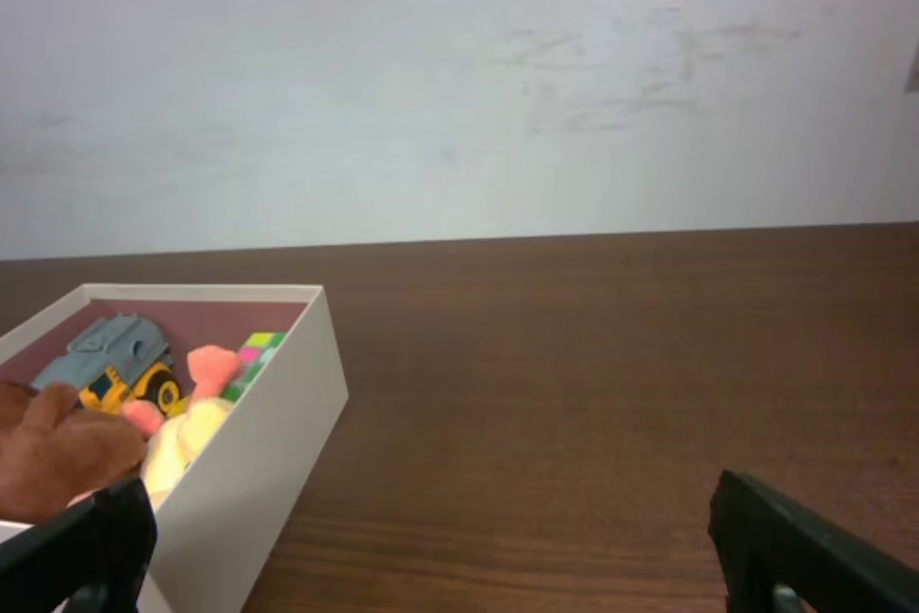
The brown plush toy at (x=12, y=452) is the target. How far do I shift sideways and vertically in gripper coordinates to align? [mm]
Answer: The in-plane displacement from the gripper axis to the brown plush toy at (x=12, y=452) amounts to 204 millimetres left and 109 millimetres down.
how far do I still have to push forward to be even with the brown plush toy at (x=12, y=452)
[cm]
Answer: 14.4 centimetres.
